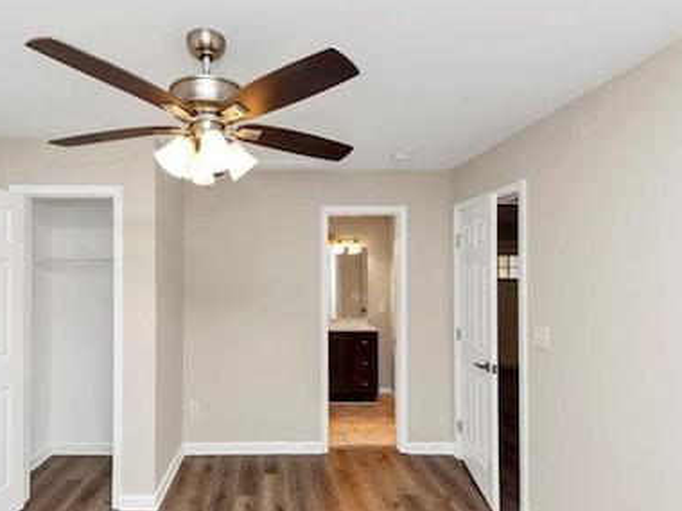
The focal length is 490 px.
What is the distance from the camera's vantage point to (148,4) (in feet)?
5.03

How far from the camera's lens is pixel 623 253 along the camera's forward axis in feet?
7.88

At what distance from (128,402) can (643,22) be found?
3.18 metres

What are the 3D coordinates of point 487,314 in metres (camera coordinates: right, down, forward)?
(0.96, 0.41, 3.52)

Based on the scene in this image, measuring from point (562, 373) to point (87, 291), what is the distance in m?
3.46

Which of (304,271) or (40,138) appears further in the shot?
(304,271)

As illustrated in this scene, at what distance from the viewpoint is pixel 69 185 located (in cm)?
294

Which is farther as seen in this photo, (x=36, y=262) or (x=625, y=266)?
(x=36, y=262)

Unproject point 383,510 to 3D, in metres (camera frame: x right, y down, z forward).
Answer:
(0.25, 1.65, 3.21)

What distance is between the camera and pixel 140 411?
300 centimetres

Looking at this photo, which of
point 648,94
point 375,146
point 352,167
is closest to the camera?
point 648,94

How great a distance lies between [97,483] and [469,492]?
2.66 m

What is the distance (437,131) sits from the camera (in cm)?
320

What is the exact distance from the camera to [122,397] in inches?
117

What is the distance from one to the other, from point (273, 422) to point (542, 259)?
2477mm

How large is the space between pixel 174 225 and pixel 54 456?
7.23 feet

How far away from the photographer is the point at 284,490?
3410 millimetres

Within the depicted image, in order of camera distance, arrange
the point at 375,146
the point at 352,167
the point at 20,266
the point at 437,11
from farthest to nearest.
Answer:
the point at 352,167
the point at 375,146
the point at 20,266
the point at 437,11

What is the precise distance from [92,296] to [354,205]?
236 cm

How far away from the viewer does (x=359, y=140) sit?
10.8ft

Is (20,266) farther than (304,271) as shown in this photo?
No

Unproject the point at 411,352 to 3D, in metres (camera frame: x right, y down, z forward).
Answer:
(0.57, 0.83, 4.32)

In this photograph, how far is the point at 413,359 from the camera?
14.2ft
